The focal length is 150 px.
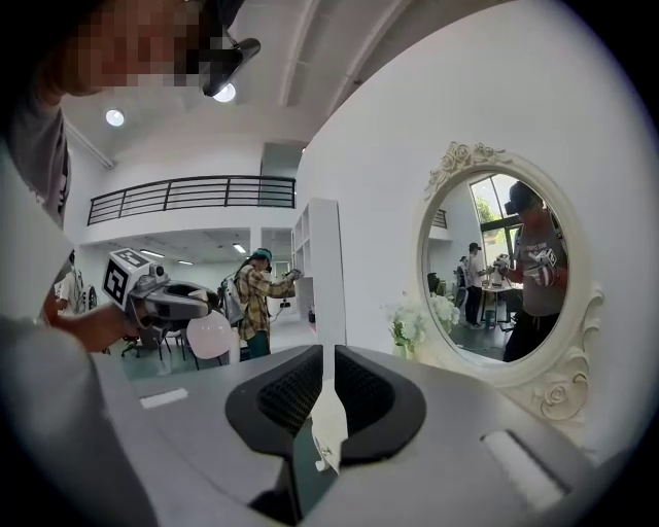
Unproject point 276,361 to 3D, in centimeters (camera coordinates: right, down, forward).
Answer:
(-3.1, 5.7, 8.1)

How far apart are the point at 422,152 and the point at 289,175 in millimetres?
4327

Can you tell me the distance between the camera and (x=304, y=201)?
2.550 m

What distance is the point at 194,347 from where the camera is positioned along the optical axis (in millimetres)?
191

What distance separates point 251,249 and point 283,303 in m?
1.574

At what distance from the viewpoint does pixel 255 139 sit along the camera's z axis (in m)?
3.499

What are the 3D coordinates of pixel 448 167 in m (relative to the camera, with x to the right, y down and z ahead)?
(0.369, -0.305, 0.361)

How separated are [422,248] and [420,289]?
154mm

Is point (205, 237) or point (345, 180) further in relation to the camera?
point (205, 237)

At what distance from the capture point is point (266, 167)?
381.9cm

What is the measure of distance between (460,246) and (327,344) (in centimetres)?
115.6

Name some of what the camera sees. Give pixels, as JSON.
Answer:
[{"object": "oval mirror", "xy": [504, 277]}]

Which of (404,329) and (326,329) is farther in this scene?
(326,329)

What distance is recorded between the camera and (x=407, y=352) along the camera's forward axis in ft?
1.645

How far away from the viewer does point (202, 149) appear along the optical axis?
298.3cm

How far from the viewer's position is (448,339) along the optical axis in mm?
418

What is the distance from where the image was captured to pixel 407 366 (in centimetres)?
7.1

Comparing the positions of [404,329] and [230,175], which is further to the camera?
[230,175]
